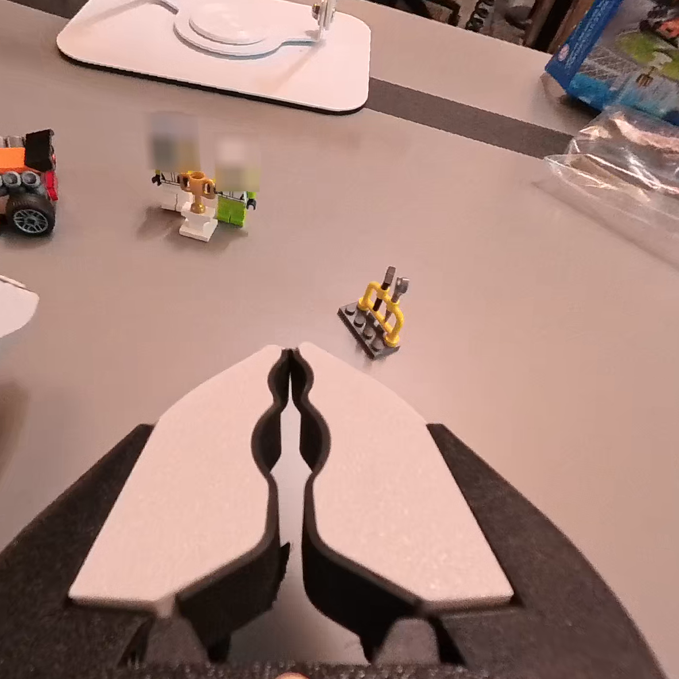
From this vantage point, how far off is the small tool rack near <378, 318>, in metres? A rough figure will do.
0.23 m
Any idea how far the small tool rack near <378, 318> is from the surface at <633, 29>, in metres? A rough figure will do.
0.33 m
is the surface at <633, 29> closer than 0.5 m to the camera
yes
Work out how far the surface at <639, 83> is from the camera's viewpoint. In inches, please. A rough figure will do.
16 in
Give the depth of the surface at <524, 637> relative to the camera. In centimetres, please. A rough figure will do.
6 cm
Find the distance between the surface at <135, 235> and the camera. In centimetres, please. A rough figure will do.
24 cm
